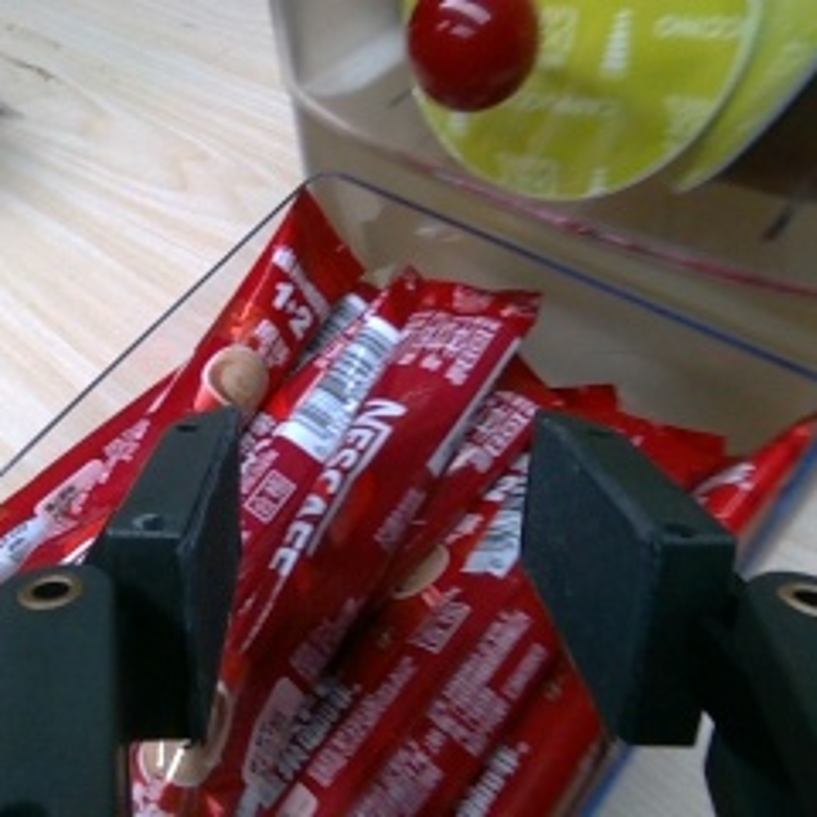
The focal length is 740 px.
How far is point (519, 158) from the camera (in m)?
0.123
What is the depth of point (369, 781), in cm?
10.7
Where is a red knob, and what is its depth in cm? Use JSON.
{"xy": [471, 42], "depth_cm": 9.2}
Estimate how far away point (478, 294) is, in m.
0.157
